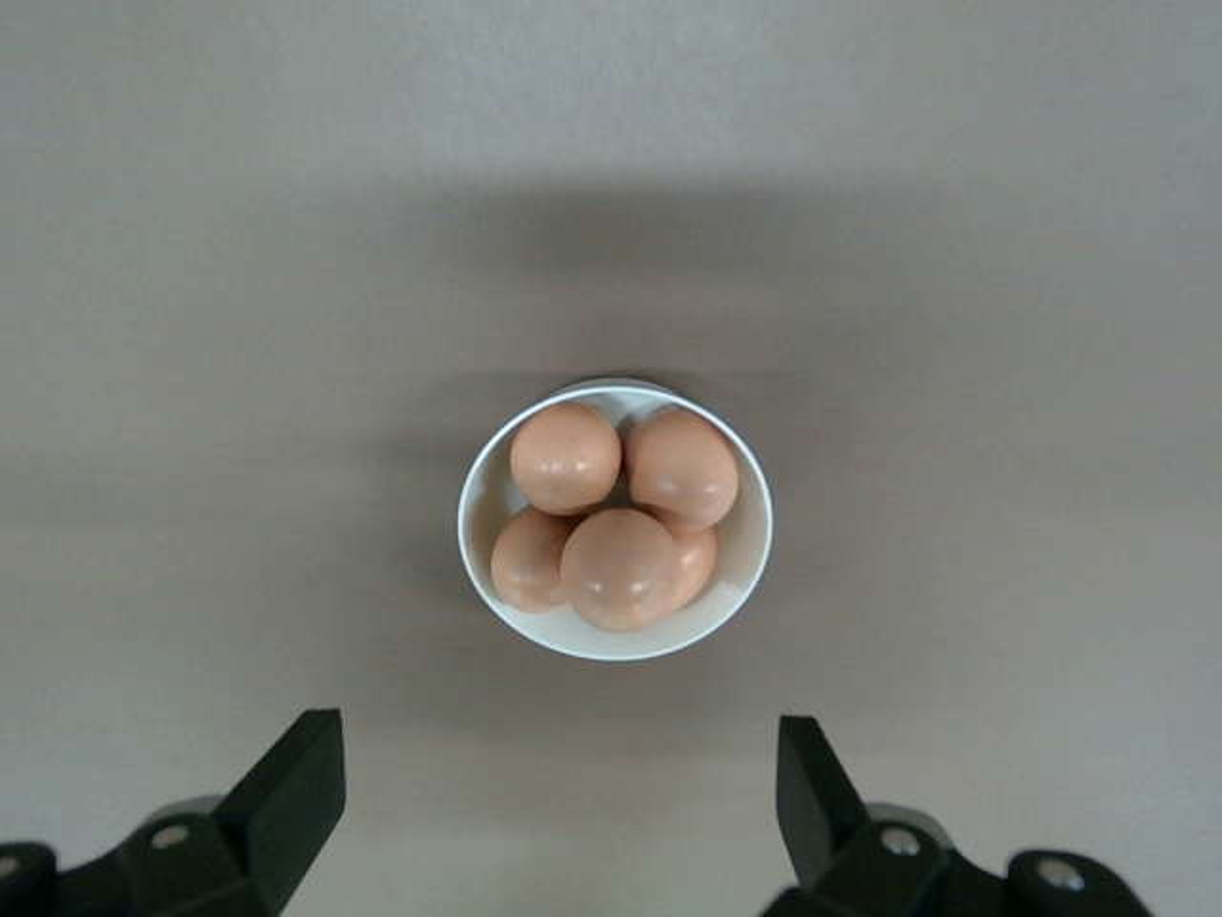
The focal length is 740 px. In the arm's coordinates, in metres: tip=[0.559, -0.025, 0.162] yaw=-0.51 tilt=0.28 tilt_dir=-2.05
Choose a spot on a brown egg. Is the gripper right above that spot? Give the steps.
Brown egg: pixel (566, 449)
Where the gripper would land: (577, 518)
Error right in the image ~ -0.005 m
Error up in the image ~ 0.023 m
Image right, in the arm's axes = (cos(yaw), sin(yaw)) = (cos(-0.51), sin(-0.51)) = (0.873, -0.488)
Image up, in the arm's axes = (-sin(yaw), cos(yaw)) = (0.488, 0.873)
Move = error right * image right + error up * image up = -0.005 * (0.873, -0.488) + 0.023 * (0.488, 0.873) = (0.007, 0.023) m
Goal = tip + move = (0.559, -0.025) + (0.007, 0.023) = (0.566, -0.002) m
Distance to move = sqrt(0.007**2 + 0.023**2) = 0.024 m
Lined up (within 0.02 m)? 0.024 >= 0.02, so no
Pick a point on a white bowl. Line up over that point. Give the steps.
White bowl: pixel (489, 497)
Where the gripper would land: (577, 518)
Error right in the image ~ -0.036 m
Error up in the image ~ -0.006 m (measured parallel to the ground, though from here the point appears above the landing spot)
Image right, in the arm's axes = (cos(yaw), sin(yaw)) = (cos(-0.51), sin(-0.51)) = (0.873, -0.488)
Image up, in the arm's axes = (-sin(yaw), cos(yaw)) = (0.488, 0.873)
Move = error right * image right + error up * image up = -0.036 * (0.873, -0.488) + (-0.006) * (0.488, 0.873) = (-0.034, 0.012) m
Goal = tip + move = (0.559, -0.025) + (-0.034, 0.012) = (0.525, -0.013) m
Distance to move = sqrt((-0.034)**2 + 0.012**2) = 0.036 m
Lined up before the move (within 0.02 m)? 0.036 >= 0.02, so no
